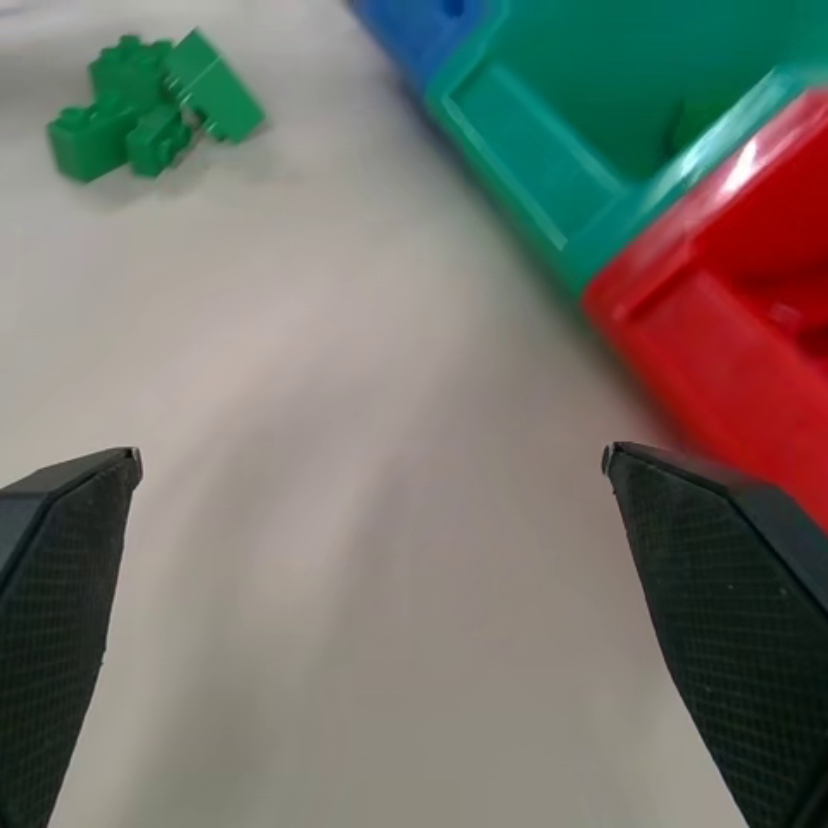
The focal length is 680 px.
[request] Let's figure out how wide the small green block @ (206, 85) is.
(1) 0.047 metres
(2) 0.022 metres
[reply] 2
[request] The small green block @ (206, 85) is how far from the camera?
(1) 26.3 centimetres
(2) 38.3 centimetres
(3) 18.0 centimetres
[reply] 1
